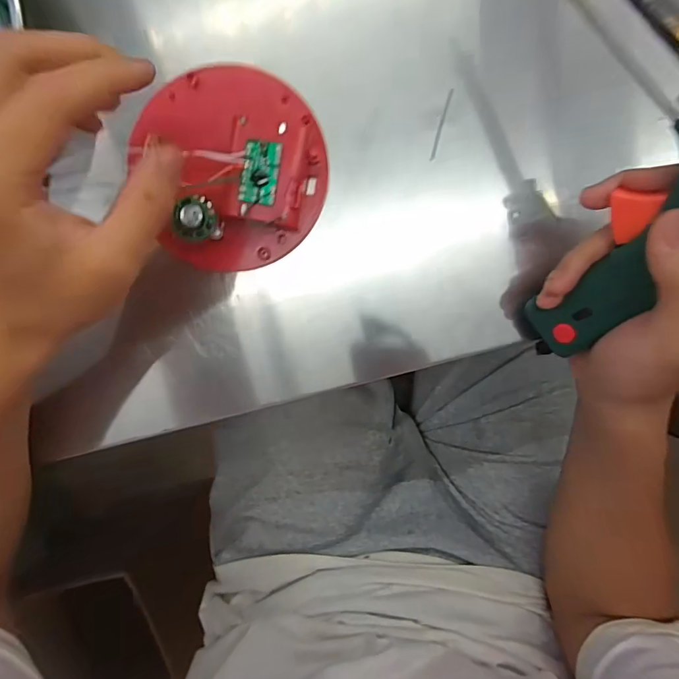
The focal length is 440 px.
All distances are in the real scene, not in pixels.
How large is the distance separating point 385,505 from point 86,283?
0.326 m

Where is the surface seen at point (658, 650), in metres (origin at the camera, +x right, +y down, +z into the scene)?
(0.221, 0.215, 0.302)

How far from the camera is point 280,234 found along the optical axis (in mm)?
275

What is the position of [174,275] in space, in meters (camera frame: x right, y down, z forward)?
(-0.127, -0.049, 0.336)

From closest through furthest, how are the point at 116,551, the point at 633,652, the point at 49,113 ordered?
the point at 49,113, the point at 633,652, the point at 116,551

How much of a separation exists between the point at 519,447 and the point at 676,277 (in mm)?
260

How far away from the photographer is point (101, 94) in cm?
17.1

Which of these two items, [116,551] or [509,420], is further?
[116,551]

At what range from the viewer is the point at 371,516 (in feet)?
1.343

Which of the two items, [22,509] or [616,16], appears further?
[22,509]

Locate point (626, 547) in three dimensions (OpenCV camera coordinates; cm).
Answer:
(20.1, 14.6, 30.6)

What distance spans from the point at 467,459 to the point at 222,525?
10.15 inches

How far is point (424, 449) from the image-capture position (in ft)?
1.494

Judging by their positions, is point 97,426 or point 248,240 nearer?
point 248,240

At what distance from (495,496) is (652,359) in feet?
0.837

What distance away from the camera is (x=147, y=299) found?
327 millimetres

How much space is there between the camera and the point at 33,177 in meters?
0.165

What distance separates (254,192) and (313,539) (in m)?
0.306

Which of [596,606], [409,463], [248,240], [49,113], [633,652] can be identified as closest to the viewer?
[49,113]

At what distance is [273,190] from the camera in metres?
0.255

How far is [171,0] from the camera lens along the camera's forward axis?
31.4cm

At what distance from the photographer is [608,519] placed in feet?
1.010

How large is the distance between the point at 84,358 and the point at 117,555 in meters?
1.020
